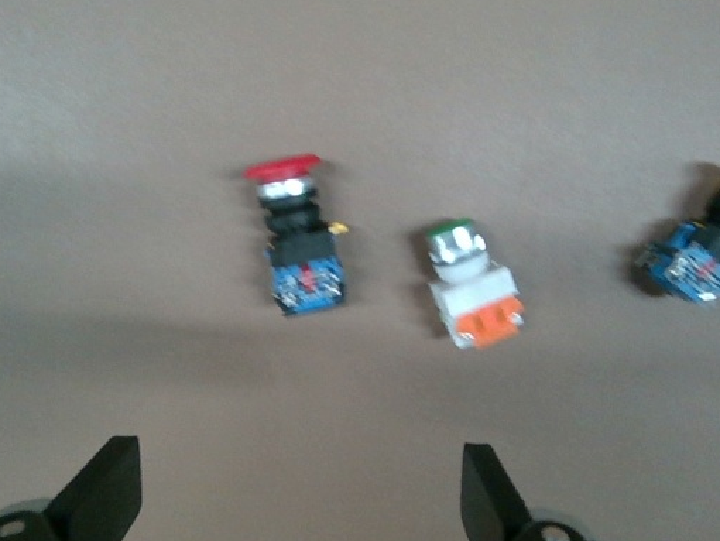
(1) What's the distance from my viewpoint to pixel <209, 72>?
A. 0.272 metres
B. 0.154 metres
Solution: A.
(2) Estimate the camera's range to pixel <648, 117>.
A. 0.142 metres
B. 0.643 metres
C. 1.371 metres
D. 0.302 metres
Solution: D.
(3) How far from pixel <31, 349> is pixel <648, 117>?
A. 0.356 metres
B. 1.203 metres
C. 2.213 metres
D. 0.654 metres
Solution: A.
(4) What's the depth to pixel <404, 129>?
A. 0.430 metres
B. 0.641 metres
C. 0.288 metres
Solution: C.
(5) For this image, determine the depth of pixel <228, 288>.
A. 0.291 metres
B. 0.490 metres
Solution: A.
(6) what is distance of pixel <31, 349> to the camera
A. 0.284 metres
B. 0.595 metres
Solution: A.
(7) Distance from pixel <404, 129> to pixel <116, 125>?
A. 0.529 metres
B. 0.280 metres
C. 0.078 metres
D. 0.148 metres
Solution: D.
